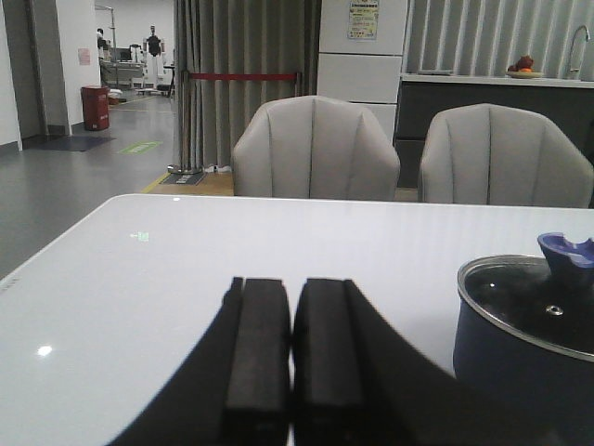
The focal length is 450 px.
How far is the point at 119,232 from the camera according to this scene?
69.8 cm

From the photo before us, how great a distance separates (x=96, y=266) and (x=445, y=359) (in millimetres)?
428

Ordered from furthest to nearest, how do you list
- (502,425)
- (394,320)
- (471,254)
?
(471,254), (394,320), (502,425)

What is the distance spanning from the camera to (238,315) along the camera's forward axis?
9.6 cm

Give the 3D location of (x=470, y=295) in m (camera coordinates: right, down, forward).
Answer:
(0.142, 0.076, 0.378)

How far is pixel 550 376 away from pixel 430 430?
31.3 cm

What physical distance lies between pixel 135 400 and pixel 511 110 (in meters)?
1.30

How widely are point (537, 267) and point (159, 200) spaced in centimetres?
65.8

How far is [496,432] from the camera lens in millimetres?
60

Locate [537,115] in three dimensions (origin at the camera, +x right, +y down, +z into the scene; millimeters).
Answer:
(688, -249, 1316)

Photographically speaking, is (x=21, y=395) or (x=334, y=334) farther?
(x=21, y=395)

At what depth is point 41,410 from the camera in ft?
1.17

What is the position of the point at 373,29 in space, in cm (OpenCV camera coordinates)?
(47.6, -108.9, 287.7)

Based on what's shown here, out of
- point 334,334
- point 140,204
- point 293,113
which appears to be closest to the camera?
point 334,334

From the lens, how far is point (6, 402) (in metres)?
0.36

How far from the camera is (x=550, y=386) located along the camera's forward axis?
1.043 feet

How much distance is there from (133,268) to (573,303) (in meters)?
0.48

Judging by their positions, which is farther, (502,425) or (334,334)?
(334,334)

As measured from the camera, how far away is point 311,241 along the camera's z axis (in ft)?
2.31

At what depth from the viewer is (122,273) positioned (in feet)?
1.87

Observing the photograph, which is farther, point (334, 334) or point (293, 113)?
point (293, 113)

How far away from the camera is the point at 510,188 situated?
1.32m

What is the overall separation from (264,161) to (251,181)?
74mm
